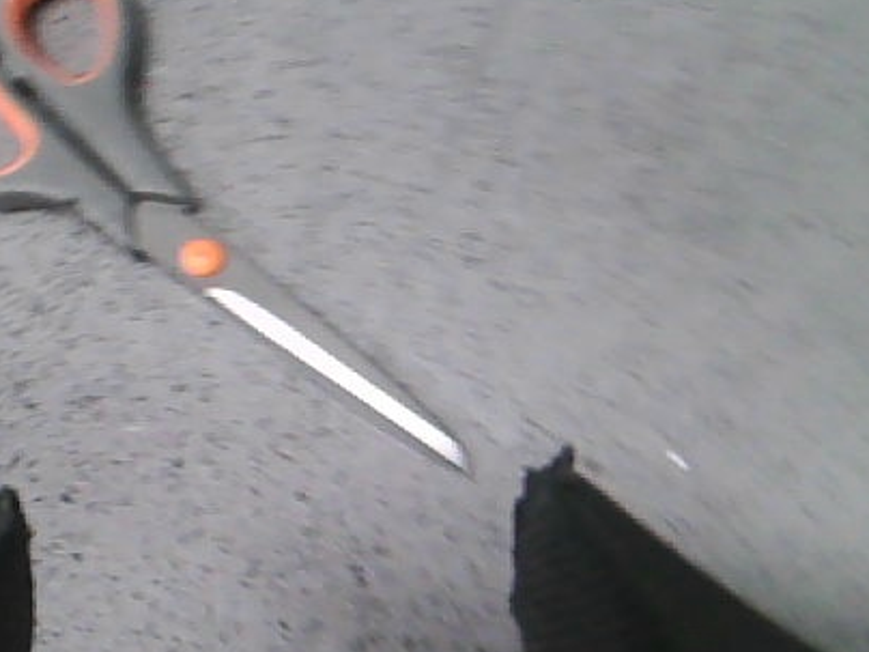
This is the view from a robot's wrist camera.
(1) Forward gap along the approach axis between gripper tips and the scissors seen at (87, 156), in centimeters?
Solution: Roughly 17.8 centimeters.
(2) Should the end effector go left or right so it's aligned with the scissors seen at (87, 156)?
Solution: Left.
